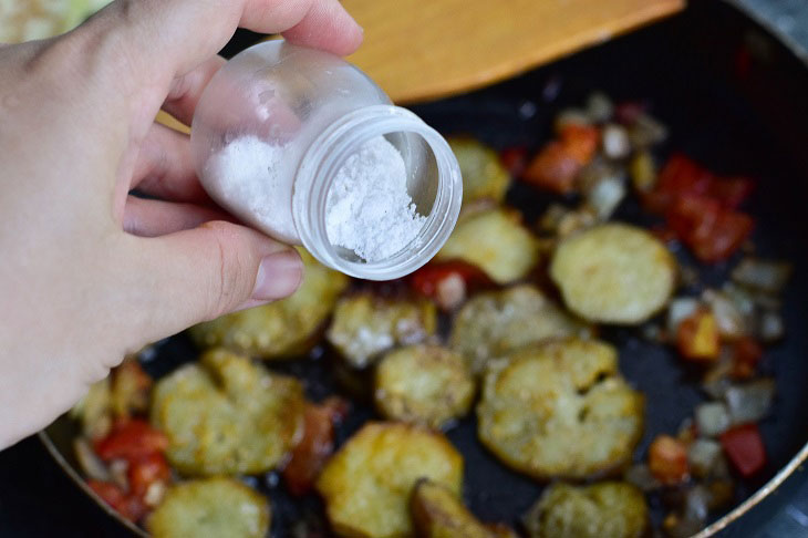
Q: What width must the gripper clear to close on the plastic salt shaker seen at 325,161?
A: approximately 4.4cm
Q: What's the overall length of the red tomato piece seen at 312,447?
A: approximately 3.2cm
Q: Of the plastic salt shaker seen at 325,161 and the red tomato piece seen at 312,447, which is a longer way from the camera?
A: the red tomato piece
